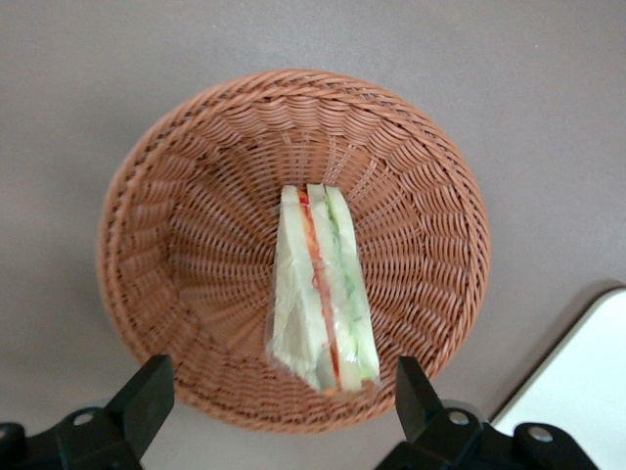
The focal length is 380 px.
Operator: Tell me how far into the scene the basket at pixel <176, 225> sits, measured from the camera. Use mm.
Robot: 316 millimeters
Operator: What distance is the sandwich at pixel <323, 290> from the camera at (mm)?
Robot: 247 millimeters
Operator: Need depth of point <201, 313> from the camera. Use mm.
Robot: 339 millimeters
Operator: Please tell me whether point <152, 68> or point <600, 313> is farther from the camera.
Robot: Point <600, 313>
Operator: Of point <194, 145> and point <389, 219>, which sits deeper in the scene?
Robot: Point <389, 219>
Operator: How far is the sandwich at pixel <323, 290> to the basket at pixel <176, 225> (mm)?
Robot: 147 millimeters
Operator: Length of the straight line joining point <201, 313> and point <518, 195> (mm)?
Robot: 297 millimeters
